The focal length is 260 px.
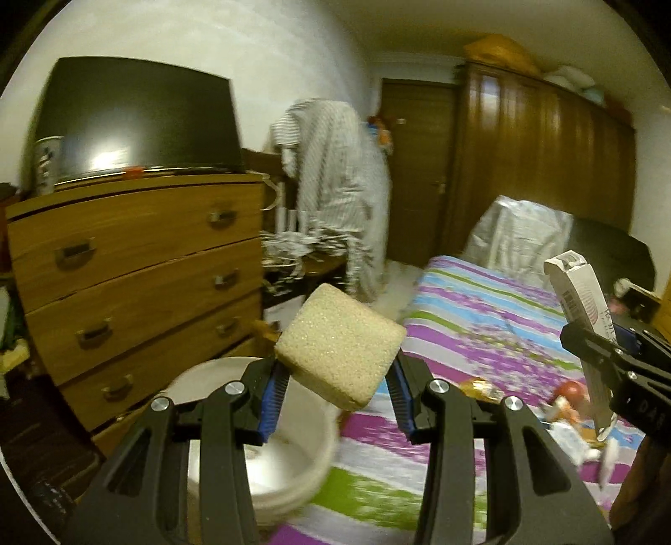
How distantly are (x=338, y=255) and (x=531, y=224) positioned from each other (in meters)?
1.247

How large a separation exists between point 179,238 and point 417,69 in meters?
2.775

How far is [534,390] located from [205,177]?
2.965ft

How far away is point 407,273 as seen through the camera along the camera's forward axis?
7.909 feet

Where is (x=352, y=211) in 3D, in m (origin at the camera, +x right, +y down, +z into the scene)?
(0.076, -0.353, 1.330)

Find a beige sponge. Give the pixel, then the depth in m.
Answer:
(339, 348), 0.091 m

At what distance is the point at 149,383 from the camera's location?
510 millimetres

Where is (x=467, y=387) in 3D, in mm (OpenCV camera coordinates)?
(216, 182, 366)

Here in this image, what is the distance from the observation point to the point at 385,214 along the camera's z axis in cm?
201.0

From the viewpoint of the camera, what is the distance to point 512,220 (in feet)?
4.334

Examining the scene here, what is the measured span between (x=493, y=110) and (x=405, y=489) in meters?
2.357

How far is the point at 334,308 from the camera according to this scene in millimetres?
100

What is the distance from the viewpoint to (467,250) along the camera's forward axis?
1802 mm

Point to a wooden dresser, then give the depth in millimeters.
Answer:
[139,273], 447 millimeters

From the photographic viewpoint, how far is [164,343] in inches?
21.69

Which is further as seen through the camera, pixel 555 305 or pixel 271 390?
pixel 555 305

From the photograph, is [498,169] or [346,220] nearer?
[346,220]

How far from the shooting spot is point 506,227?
1.349m

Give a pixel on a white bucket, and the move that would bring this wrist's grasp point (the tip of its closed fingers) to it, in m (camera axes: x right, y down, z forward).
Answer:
[293, 461], offset (-0.075, 0.270, 0.215)

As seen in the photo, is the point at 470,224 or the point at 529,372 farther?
the point at 470,224
